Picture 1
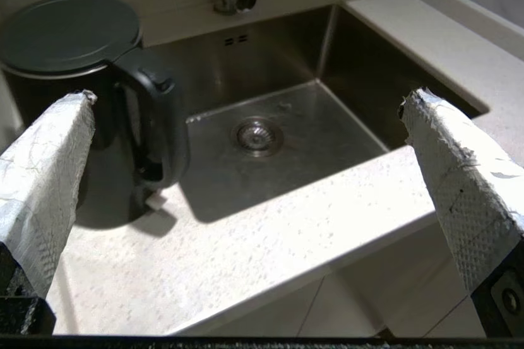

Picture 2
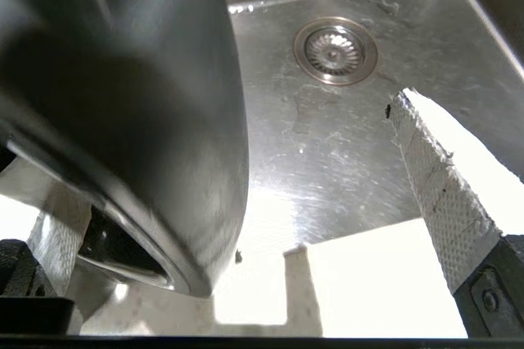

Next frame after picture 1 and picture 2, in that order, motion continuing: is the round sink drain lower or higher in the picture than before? higher
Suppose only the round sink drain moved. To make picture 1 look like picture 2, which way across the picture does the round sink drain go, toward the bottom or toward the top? toward the top
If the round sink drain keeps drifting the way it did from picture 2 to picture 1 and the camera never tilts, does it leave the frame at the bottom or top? bottom
